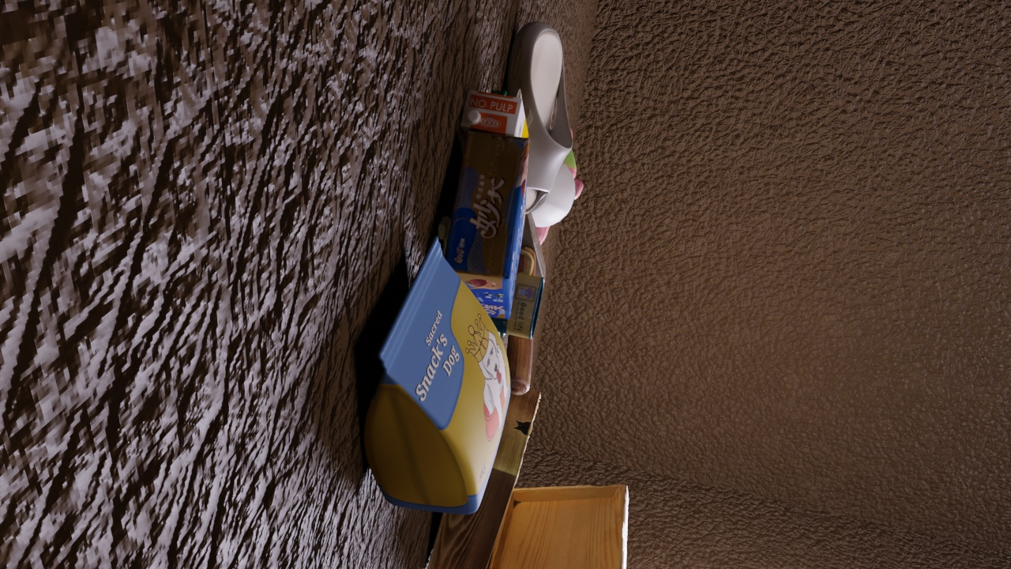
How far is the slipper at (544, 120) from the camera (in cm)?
100.3
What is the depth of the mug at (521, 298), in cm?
95.7
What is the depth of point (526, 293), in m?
1.048
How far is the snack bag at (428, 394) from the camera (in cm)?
65.8
